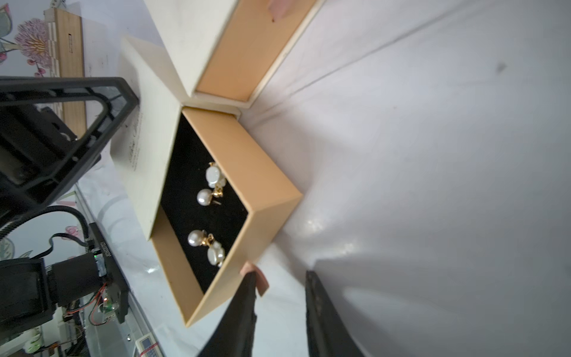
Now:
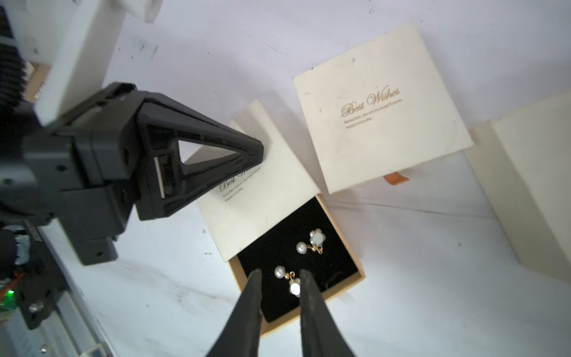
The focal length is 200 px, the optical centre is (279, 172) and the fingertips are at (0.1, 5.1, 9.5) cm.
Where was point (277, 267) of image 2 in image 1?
[191, 233]
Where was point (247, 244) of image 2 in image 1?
[155, 214]
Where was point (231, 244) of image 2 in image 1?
[146, 218]
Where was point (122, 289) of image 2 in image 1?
[147, 285]
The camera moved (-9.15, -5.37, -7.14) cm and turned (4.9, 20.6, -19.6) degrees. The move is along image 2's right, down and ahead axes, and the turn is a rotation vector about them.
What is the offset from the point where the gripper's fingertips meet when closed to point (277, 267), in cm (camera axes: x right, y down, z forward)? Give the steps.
Match in image 1: (191, 233)
Lens distortion: small
Corrected for the turn = (191, 233) rotated by (-4.9, -20.6, 19.6) degrees = (53, 214)
Disparity in x = 53 - 277 = -224 px
Pixels from centre = 53 - 279 = -226 px
Depth = (focal length × move right - pixels from centre × move ahead) / disparity = (200 × (-9.15) - (-226) × (-7.14)) / (-224) = (-1830 - 1613.64) / (-224) = -3443.64 / (-224) = 15.4 cm
Right of the camera ≈ -0.1 cm
Down from the camera ≈ 6.9 cm
From the fingertips = (right, down, depth) - fingertips = (-0.1, 6.9, 15.4) - (0.1, 5.1, 9.5) = (-0.2, 1.8, 5.9) cm
Is that point where the fingertips would close? no
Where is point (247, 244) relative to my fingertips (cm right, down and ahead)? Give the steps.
Match in image 1: (155, 214)
Lens distortion: small
Corrected for the turn = (155, 214) rotated by (-4.9, -20.6, 19.6) degrees = (1, 174)
Disparity in x = 1 - 247 = -246 px
Pixels from centre = 1 - 279 = -278 px
Depth = (focal length × move right - pixels from centre × move ahead) / disparity = (200 × (-9.15) - (-278) × (-7.14)) / (-246) = (-1830 - 1984.92) / (-246) = -3814.92 / (-246) = 15.5 cm
Right of the camera ≈ -2.5 cm
Down from the camera ≈ 5.2 cm
From the fingertips = (right, down, depth) - fingertips = (-2.5, 5.2, 15.5) - (0.1, 5.1, 9.5) = (-2.6, 0.1, 6.0) cm
Is that point where the fingertips would close? no
